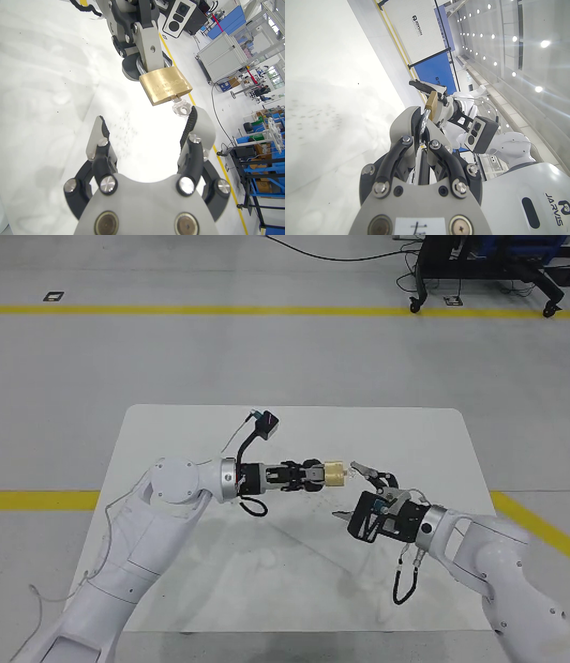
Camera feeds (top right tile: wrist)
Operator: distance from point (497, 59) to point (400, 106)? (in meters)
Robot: 10.284 m
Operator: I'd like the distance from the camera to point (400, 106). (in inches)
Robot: 24.8 in
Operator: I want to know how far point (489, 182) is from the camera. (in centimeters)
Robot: 36.0 cm
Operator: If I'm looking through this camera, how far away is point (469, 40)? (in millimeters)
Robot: 9681 mm
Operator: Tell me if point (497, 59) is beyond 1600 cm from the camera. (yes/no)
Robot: No
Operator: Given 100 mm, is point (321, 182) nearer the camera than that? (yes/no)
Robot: No
